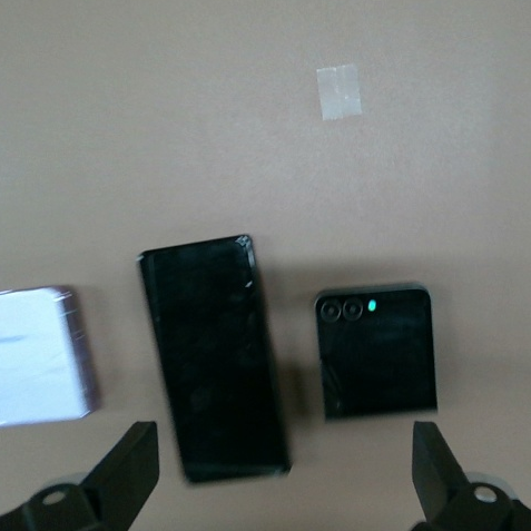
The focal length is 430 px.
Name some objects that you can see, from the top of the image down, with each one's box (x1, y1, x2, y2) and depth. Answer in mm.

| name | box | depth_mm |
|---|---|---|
| clear tape piece | [316, 65, 362, 120] | 256 |
| black smartphone | [138, 235, 291, 483] | 266 |
| black smartphone | [315, 284, 437, 420] | 263 |

